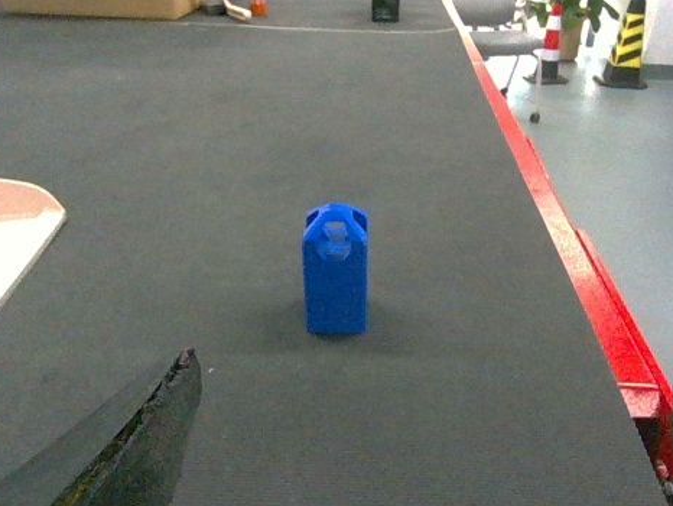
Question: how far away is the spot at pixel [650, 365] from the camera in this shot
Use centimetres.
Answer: 40.0cm

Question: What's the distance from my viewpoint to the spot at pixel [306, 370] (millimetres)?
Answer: 406mm

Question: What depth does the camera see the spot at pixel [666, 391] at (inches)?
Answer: 14.9in

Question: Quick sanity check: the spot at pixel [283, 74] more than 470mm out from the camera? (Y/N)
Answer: Y

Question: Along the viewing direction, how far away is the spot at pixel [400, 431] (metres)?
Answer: 0.360m

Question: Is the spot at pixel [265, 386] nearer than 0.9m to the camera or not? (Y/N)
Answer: Y

